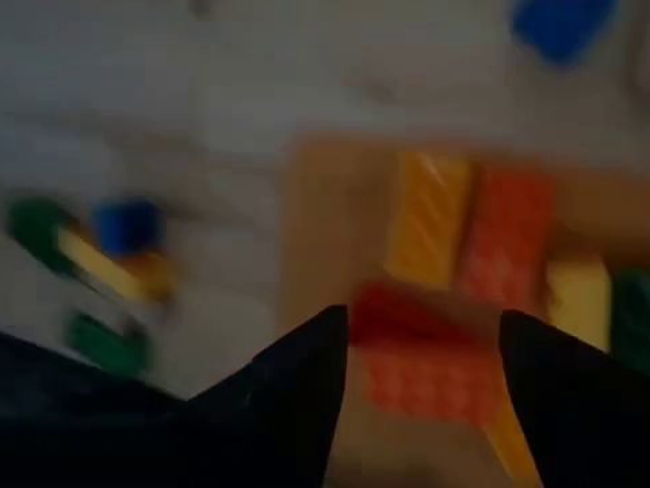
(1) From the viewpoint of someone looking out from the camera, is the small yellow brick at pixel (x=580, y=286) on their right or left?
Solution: right
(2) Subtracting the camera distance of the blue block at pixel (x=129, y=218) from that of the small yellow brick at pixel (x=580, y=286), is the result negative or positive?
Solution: negative
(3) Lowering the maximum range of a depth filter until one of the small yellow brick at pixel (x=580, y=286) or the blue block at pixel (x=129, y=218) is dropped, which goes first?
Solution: the blue block
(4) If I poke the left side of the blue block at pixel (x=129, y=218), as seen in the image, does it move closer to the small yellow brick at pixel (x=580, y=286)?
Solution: yes
